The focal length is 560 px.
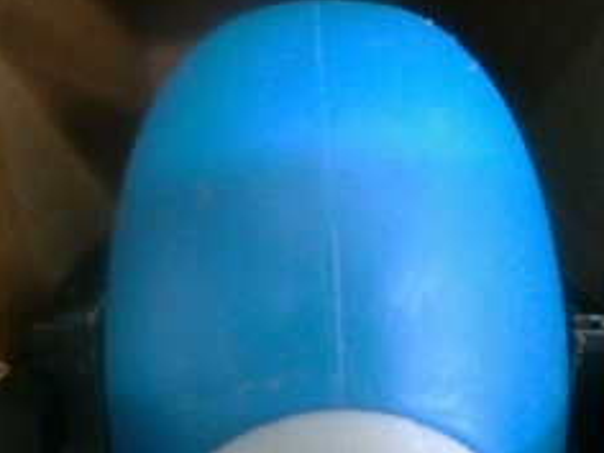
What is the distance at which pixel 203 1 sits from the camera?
0.196 metres

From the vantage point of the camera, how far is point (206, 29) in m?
0.199

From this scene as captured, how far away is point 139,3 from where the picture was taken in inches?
7.37

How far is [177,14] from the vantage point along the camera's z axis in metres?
0.196

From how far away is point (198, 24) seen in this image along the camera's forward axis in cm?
19.8

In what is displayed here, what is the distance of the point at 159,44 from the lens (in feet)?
0.652

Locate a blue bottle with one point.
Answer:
(331, 239)
